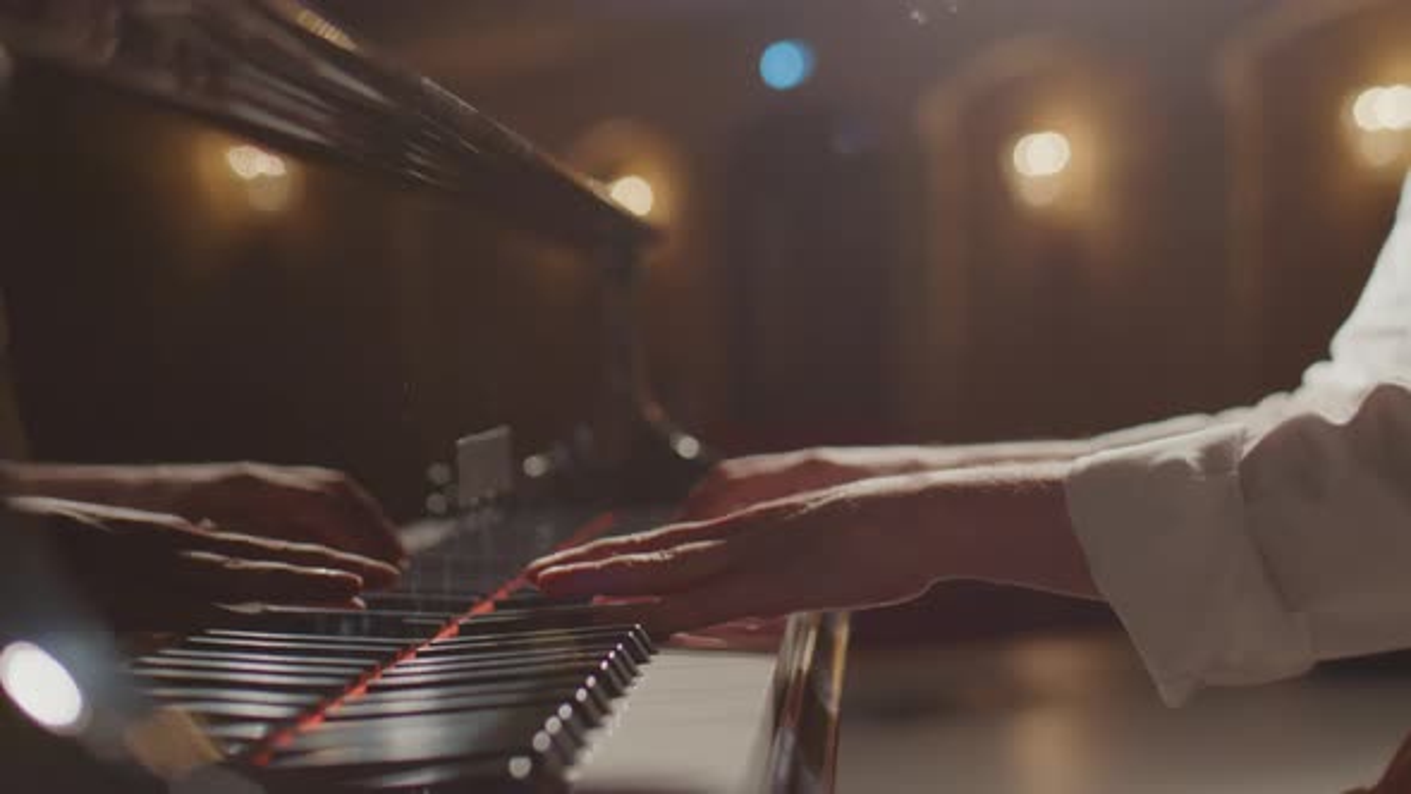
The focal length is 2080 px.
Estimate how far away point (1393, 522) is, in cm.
78.4
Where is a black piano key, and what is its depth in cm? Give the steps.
Pixel: (424, 740)
Endpoints: (271, 759), (570, 747)
Size in pixels = sqrt((570 - 271)^2 + (759 - 747)^2) = 299 px
Real size ≈ 8.5 cm
Distance = focal length * real size / size in pixels = 2080 * 8.5 / 299 = 59.1 cm
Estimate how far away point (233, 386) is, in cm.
76.5
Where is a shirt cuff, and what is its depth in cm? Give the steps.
Pixel: (1185, 563)
Endpoints: (1122, 448), (1249, 682)
Size in pixels = sqrt((1249 - 1122)^2 + (682 - 448)^2) = 266 px
Real size ≈ 10.0 cm
Distance = focal length * real size / size in pixels = 2080 * 10.0 / 266 = 78.2 cm
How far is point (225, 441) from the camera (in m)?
0.761
